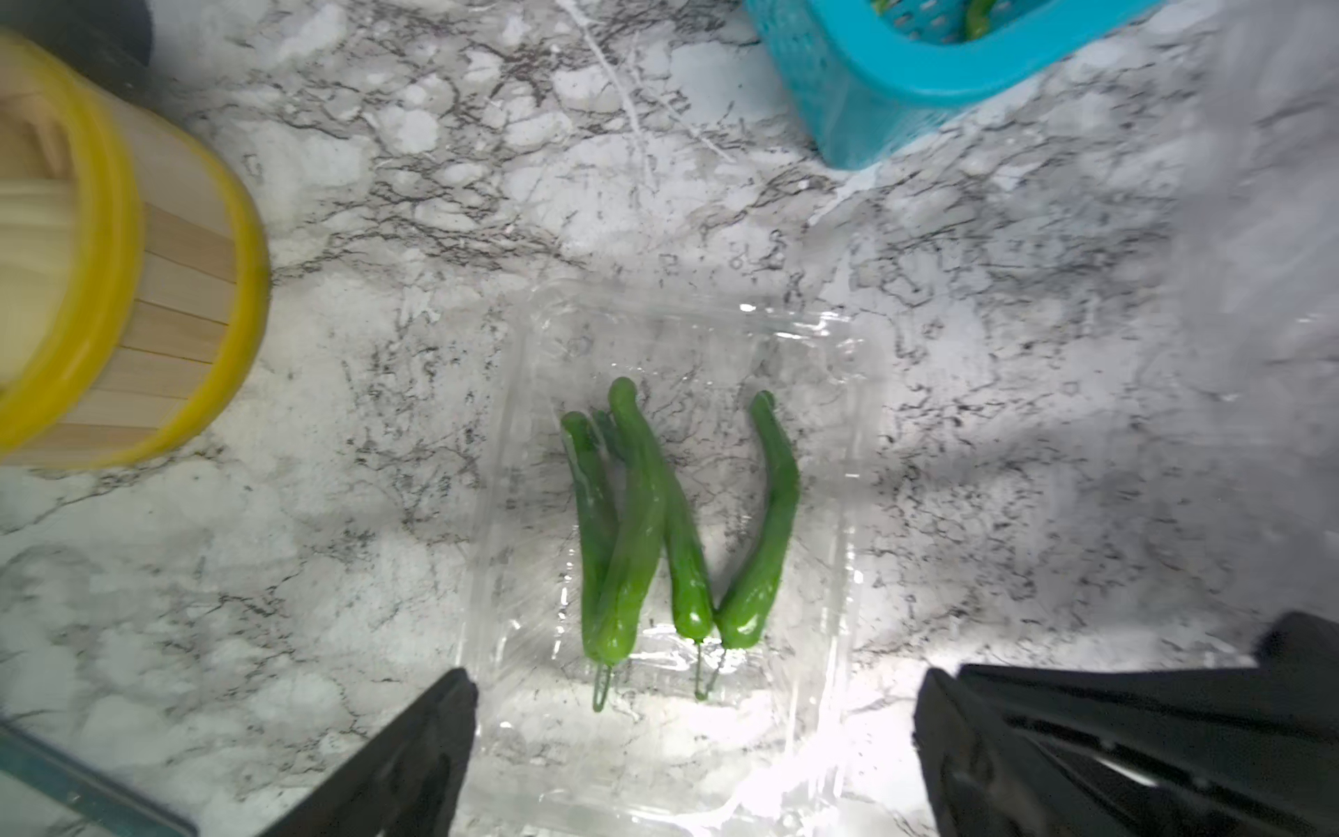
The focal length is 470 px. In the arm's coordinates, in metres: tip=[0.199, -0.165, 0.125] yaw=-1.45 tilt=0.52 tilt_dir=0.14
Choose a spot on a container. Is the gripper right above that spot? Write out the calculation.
Container: at (662, 765)
Where the gripper would land: (684, 569)
Gap right in the picture ≈ -0.009 m
Gap up in the picture ≈ -0.085 m
Picture right, in the arm's axes = (cos(yaw), sin(yaw)) = (cos(-1.45), sin(-1.45)) = (0.121, -0.993)
Picture up, in the arm's axes = (-sin(yaw), cos(yaw)) = (0.993, 0.121)
Move = gap right × picture right + gap up × picture up = -0.009 × (0.121, -0.993) + (-0.085) × (0.993, 0.121) = (-0.085, -0.001) m
Target = tip + move = (0.199, -0.165) + (-0.085, -0.001) = (0.114, -0.166) m
Length of the move = √((-0.085)² + (-0.001)²) = 0.085 m
Lined up (within 0.02 m)? 0.085 ≥ 0.02, so no
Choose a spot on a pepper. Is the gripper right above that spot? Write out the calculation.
Pepper: at (639, 542)
Where the gripper would land: (684, 569)
Gap right in the picture ≈ -0.018 m
Gap up in the picture ≈ 0.012 m
Picture right, in the arm's axes = (cos(yaw), sin(yaw)) = (cos(-1.45), sin(-1.45)) = (0.121, -0.993)
Picture up, in the arm's axes = (-sin(yaw), cos(yaw)) = (0.993, 0.121)
Move = gap right × picture right + gap up × picture up = -0.018 × (0.121, -0.993) + 0.012 × (0.993, 0.121) = (0.010, 0.019) m
Target = tip + move = (0.199, -0.165) + (0.010, 0.019) = (0.209, -0.146) m
Length of the move = √(0.010² + 0.019²) = 0.021 m
Lined up (within 0.02 m)? 0.021 ≥ 0.02, so no
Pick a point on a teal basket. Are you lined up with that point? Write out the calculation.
Teal basket: at (886, 74)
Where the gripper would land: (684, 569)
Gap right in the picture ≈ 0.051 m
Gap up in the picture ≈ 0.134 m
Picture right, in the arm's axes = (cos(yaw), sin(yaw)) = (cos(-1.45), sin(-1.45)) = (0.121, -0.993)
Picture up, in the arm's axes = (-sin(yaw), cos(yaw)) = (0.993, 0.121)
Move = gap right × picture right + gap up × picture up = 0.051 × (0.121, -0.993) + 0.134 × (0.993, 0.121) = (0.139, -0.034) m
Target = tip + move = (0.199, -0.165) + (0.139, -0.034) = (0.338, -0.199) m
Length of the move = √(0.139² + (-0.034)²) = 0.143 m
Lined up (within 0.02 m)? 0.143 ≥ 0.02, so no
